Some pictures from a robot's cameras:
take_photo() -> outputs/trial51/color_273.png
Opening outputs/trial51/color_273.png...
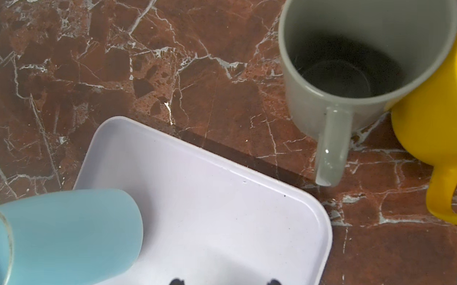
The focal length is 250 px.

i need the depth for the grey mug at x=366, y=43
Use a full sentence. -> In camera coordinates, the grey mug at x=366, y=43 has a depth of 0.201 m.
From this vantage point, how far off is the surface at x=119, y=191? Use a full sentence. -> The distance between the lens and the surface at x=119, y=191 is 0.239 m.
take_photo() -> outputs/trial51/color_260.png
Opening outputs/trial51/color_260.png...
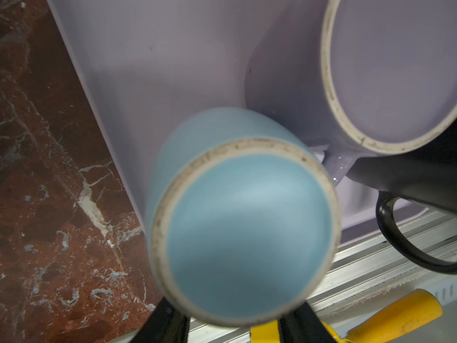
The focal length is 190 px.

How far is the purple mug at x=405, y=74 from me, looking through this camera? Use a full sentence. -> The purple mug at x=405, y=74 is at a depth of 0.072 m.
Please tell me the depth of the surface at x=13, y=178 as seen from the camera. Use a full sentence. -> From the viewpoint of this photo, the surface at x=13, y=178 is 0.140 m away.
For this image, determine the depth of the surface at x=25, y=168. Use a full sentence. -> The surface at x=25, y=168 lies at roughly 0.140 m from the camera.
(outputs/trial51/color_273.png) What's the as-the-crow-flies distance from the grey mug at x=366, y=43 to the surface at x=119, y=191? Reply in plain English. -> Straight-line distance, the grey mug at x=366, y=43 to the surface at x=119, y=191: 0.251 m.
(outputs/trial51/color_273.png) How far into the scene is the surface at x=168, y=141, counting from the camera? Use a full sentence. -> The surface at x=168, y=141 sits 0.267 m from the camera.
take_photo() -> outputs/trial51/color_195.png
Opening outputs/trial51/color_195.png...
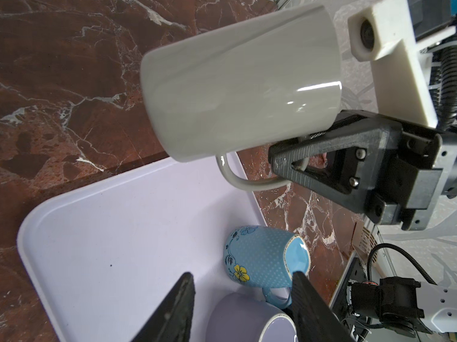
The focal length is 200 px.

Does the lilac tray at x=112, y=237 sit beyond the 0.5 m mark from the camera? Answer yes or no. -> No
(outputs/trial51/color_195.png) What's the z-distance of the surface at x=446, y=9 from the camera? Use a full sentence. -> The distance from the camera to the surface at x=446, y=9 comes out to 0.109 m.
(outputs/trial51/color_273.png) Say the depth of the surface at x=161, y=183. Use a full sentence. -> The distance from the camera to the surface at x=161, y=183 is 0.263 m.
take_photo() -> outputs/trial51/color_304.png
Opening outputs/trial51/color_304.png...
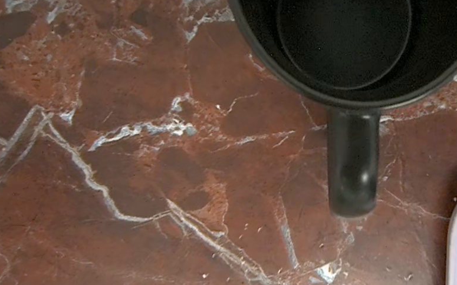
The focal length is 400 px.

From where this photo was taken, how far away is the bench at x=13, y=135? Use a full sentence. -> The range from the camera to the bench at x=13, y=135 is 0.242 m.
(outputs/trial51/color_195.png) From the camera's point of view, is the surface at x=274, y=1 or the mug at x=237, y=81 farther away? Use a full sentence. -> Between the surface at x=274, y=1 and the mug at x=237, y=81, the one that lies farther from the camera is the surface at x=274, y=1.
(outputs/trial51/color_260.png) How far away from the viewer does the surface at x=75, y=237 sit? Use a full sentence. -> The distance between the lens and the surface at x=75, y=237 is 0.156 m.
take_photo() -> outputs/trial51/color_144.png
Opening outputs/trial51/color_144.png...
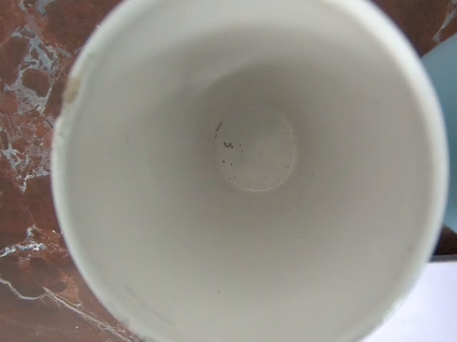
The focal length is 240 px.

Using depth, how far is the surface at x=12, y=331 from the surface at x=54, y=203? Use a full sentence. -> The straight-line distance between the surface at x=12, y=331 and the surface at x=54, y=203 is 0.139 m.
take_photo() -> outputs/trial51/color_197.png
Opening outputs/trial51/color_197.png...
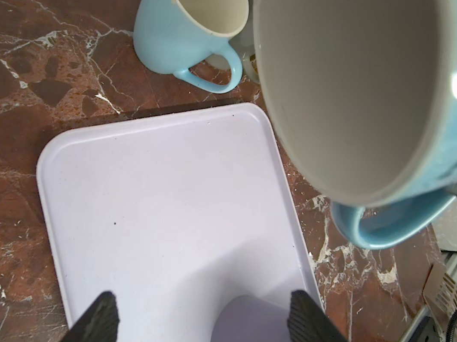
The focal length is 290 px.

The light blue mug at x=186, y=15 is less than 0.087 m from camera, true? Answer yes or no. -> No
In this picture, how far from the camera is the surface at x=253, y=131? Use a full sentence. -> The surface at x=253, y=131 appears at a camera distance of 0.373 m.
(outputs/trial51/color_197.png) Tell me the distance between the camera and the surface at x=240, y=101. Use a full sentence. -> Relative to the camera, the surface at x=240, y=101 sits at a depth of 0.371 m.
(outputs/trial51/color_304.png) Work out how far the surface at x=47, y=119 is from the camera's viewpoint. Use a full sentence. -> The estimated depth of the surface at x=47, y=119 from the camera is 0.237 m.
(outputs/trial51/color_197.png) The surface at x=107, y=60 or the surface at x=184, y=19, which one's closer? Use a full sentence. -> In the depth comparison of the surface at x=184, y=19 and the surface at x=107, y=60, the closer one is the surface at x=184, y=19.
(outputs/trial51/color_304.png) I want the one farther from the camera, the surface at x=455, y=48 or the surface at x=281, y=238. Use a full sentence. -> Of the surface at x=455, y=48 and the surface at x=281, y=238, the one sitting further away is the surface at x=281, y=238.
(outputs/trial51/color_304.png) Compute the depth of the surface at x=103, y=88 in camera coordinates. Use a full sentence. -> The surface at x=103, y=88 lies at roughly 0.229 m from the camera.
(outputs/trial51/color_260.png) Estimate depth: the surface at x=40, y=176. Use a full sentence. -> The depth at the surface at x=40, y=176 is 0.142 m.
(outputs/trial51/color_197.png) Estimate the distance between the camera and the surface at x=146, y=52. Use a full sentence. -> From where the picture was taken, the surface at x=146, y=52 is about 0.269 m away.
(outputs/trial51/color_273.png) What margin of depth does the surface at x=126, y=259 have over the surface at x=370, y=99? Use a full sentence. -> The additional distance from the camera to the surface at x=126, y=259, beyond the surface at x=370, y=99, is 0.099 m.
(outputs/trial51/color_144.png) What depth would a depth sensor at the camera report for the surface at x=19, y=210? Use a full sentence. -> The distance from the camera to the surface at x=19, y=210 comes out to 0.194 m.
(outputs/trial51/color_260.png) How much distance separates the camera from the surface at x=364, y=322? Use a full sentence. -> The distance between the lens and the surface at x=364, y=322 is 0.201 m.
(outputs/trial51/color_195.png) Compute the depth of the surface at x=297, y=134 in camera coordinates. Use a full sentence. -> Measured from the camera, the surface at x=297, y=134 is 0.131 m away.
